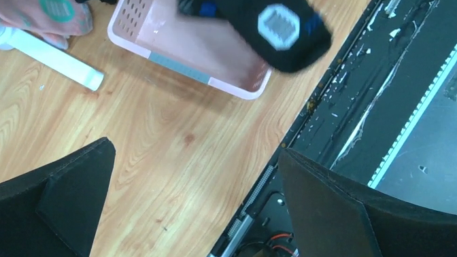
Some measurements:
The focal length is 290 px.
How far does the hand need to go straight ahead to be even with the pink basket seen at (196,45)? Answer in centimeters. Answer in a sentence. Along the tool axis, the pink basket sits beyond the tool tip by 27.6 cm.
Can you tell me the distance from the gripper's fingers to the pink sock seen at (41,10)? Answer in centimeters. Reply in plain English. Straight-line range from the fingertips to the pink sock seen at (41,10): 35.0 cm.
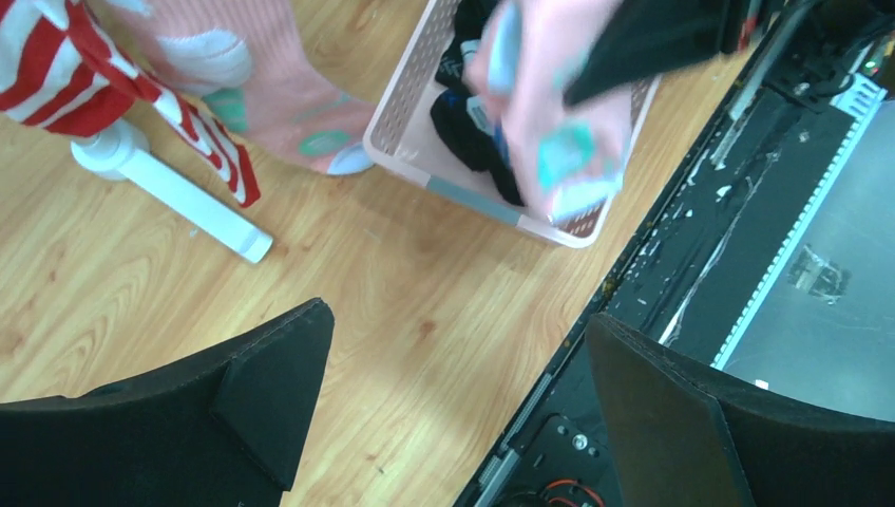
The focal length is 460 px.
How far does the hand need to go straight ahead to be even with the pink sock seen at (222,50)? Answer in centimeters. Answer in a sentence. Along the tool axis, the pink sock seen at (222,50) sits beyond the tool tip by 14.9 cm.
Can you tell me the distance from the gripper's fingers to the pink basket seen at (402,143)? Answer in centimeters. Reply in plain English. Straight-line range from the fingertips to the pink basket: 33.9 cm.
